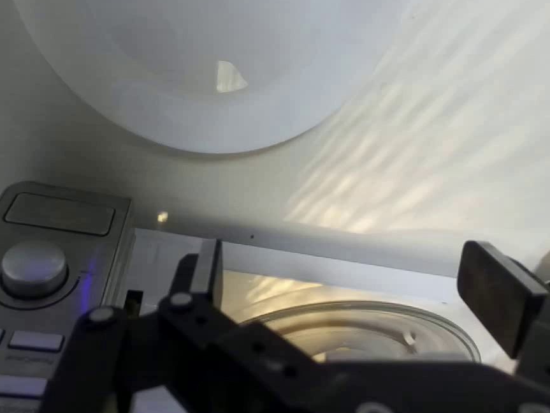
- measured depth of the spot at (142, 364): 0.108 meters.
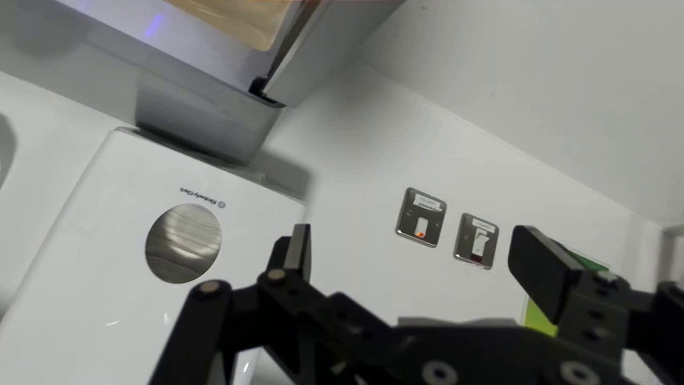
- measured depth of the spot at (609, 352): 0.080 meters.
